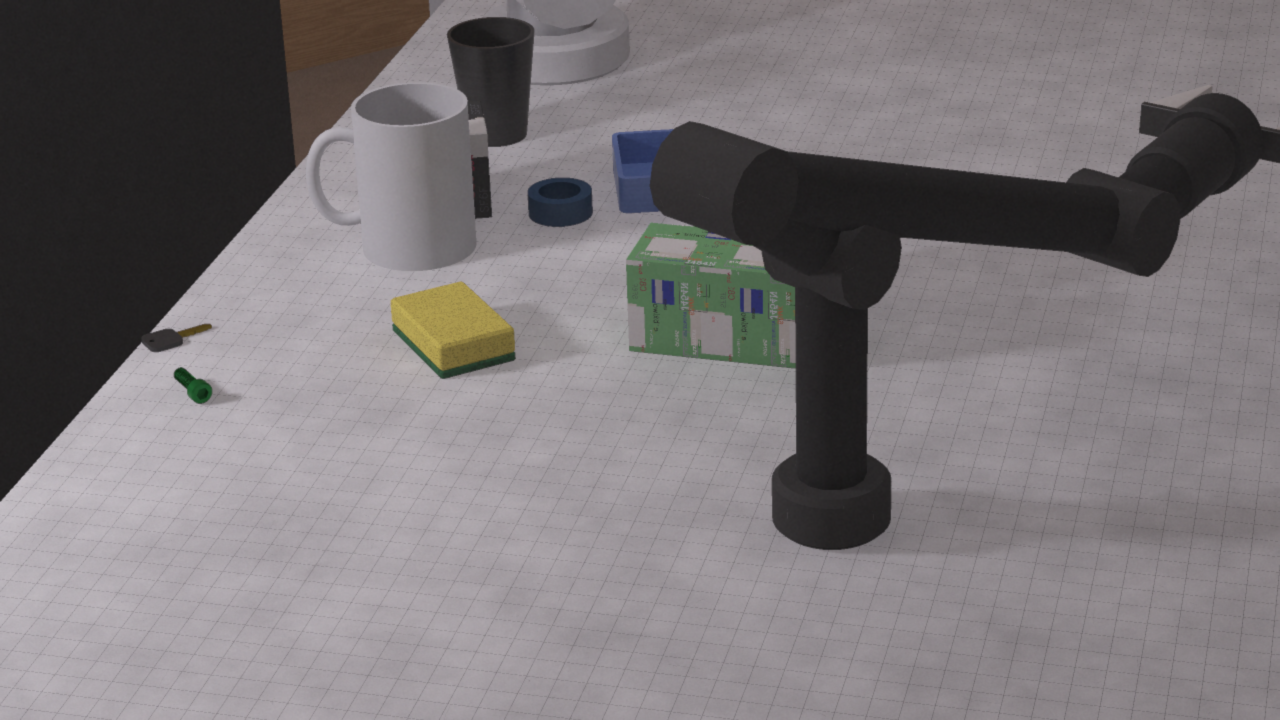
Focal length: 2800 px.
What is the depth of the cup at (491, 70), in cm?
230.1
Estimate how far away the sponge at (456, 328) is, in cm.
195.2
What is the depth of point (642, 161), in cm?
219.6
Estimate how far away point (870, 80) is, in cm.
234.1
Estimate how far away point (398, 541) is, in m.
1.71
